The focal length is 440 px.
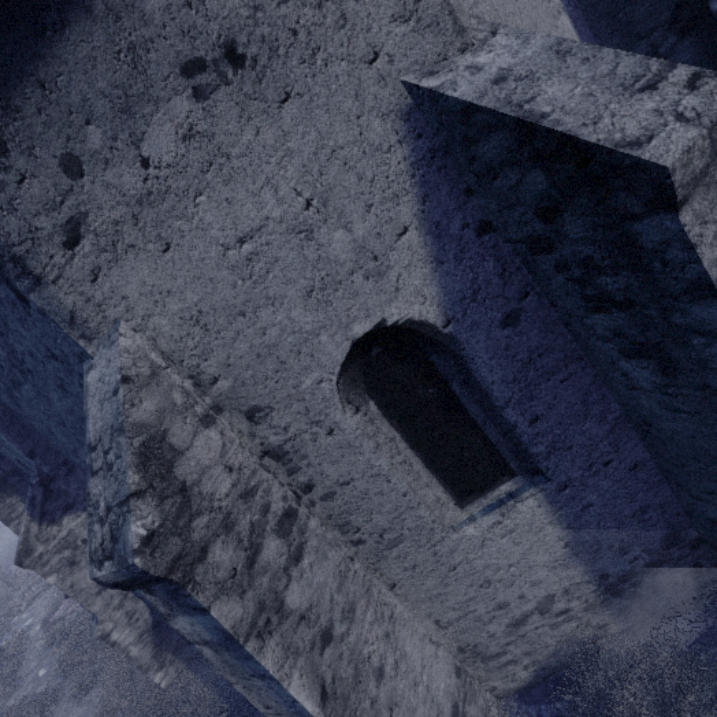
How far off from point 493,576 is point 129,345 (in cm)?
365

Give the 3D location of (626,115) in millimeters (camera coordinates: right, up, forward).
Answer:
(1284, 1159, 2153)

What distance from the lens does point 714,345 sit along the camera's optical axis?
237cm

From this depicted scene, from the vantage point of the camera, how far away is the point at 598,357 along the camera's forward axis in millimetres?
3162

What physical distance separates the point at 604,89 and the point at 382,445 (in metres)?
2.70

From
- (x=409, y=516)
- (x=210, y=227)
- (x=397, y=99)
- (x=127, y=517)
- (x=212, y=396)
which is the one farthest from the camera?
(x=409, y=516)

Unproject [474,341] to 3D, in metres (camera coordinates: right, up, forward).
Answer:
(0.86, 0.12, 3.25)

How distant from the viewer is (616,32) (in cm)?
423

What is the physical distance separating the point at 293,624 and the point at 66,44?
13.1 ft

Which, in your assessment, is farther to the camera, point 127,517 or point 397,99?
point 397,99

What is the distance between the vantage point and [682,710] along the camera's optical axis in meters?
3.30

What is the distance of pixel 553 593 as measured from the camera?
3997 mm

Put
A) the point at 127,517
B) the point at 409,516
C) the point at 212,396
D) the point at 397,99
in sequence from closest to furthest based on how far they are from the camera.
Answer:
the point at 127,517 < the point at 397,99 < the point at 212,396 < the point at 409,516

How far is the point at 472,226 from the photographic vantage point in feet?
9.84

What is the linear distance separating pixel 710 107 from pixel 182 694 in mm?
10228

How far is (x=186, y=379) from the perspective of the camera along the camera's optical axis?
3.37 metres

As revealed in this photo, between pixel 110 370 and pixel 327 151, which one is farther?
pixel 110 370

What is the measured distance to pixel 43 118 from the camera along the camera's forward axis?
284 centimetres

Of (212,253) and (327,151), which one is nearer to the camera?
(327,151)

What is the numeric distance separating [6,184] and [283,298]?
6.33 feet

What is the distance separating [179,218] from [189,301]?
56cm

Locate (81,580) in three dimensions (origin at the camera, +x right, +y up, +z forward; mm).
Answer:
(-4909, -3955, 7608)

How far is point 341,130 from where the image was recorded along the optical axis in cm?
284
